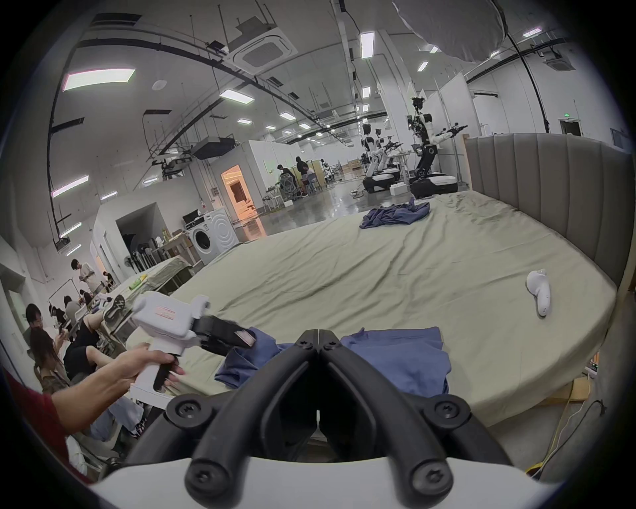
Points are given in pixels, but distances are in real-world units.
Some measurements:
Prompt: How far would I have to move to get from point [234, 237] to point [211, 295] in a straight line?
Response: About 109.0 inches

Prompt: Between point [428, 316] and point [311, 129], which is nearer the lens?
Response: Point [428, 316]

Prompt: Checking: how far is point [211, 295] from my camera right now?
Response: About 30.0 inches

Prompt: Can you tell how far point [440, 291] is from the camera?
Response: About 15.1 inches

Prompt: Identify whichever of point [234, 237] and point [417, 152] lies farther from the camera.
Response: Point [234, 237]

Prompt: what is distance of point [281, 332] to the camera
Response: About 17.2 inches

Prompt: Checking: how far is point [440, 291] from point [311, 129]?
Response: About 334.6 inches

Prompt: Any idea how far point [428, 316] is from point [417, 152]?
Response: About 107.0 inches

